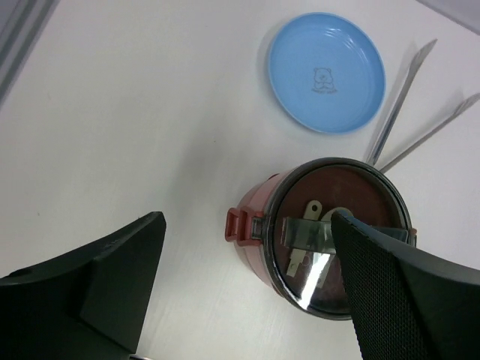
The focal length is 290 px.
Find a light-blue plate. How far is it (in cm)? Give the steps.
Position in the image: (325, 67)
Endpoints: (282, 29), (371, 118)
Size in the image = √((371 - 282)² + (118 - 29)²) = 126 px
Physical size ≈ 19.9 cm
Distance = focal length · physical size / size in the image = 290 · 19.9 / 126 = 45.8 cm
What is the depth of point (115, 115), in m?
0.40
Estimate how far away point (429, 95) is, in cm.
51.9
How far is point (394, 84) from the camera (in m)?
0.51
